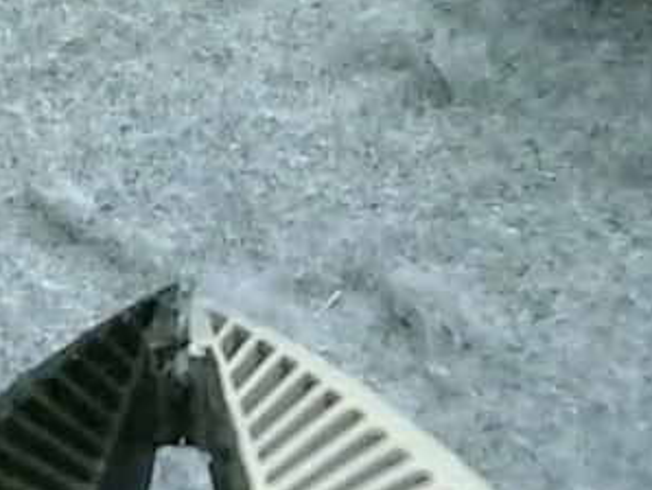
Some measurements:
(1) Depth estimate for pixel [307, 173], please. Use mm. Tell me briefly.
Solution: From where the picture was taken, pixel [307, 173] is about 155 mm away.
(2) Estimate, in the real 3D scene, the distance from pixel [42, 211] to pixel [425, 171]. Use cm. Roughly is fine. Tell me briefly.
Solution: The distance of pixel [42, 211] from pixel [425, 171] is about 6 cm.
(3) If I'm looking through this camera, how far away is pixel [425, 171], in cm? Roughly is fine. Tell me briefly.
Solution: Pixel [425, 171] lies at roughly 15 cm from the camera.
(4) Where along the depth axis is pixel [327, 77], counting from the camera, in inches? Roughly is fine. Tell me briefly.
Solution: The range from the camera to pixel [327, 77] is 6 in.
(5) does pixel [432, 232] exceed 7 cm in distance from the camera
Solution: Yes
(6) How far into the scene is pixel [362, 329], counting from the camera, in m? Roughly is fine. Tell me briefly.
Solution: Pixel [362, 329] sits 0.15 m from the camera.
